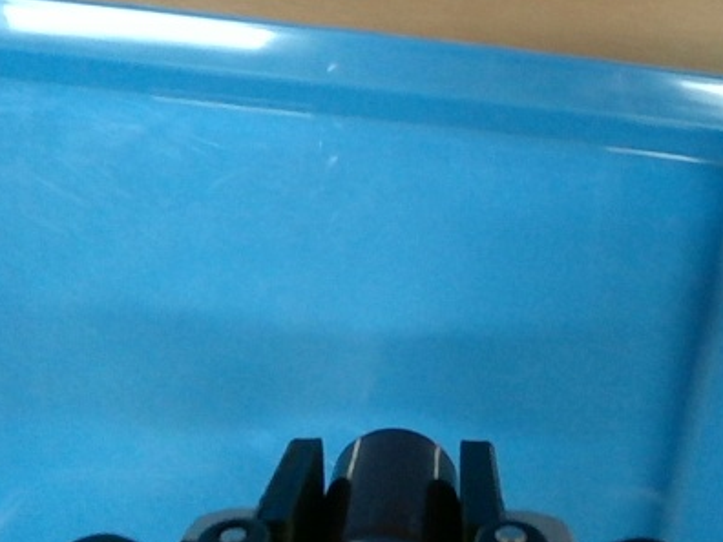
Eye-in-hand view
- What's the range from the camera to the capacitor at (x=386, y=517) (metres)? Format: JSON
- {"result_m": 0.132}
- Okay, how far behind point (x=123, y=44) does point (x=90, y=404) sit (metres)? Format: JSON
- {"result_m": 0.063}
- Does point (x=561, y=93) fall at a range of less than 0.1 metres from the camera? Format: JSON
- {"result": false}
- How far back from the lens is point (x=236, y=26) (metres)? Format: JSON
- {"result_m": 0.169}
